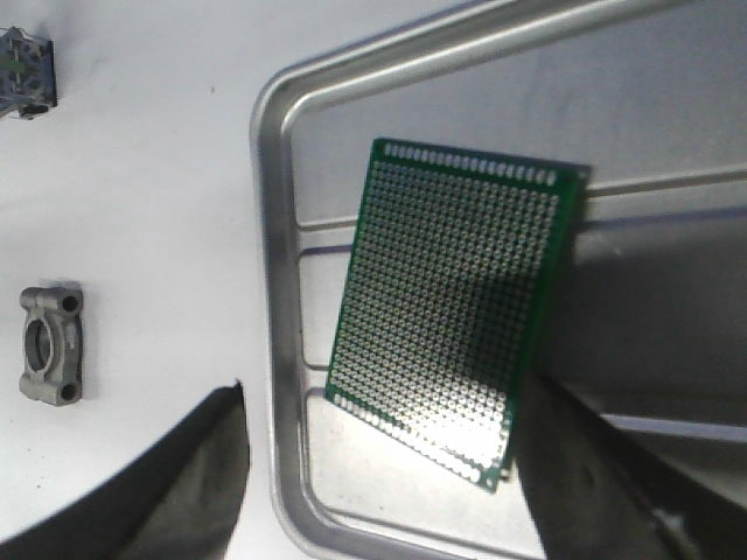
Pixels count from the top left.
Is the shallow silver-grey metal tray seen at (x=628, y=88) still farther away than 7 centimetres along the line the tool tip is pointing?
No
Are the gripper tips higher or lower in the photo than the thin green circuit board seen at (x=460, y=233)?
Lower
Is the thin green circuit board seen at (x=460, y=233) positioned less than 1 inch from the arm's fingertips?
No
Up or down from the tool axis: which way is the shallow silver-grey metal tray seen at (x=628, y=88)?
Up
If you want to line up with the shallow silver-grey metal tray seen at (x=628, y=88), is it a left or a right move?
Right
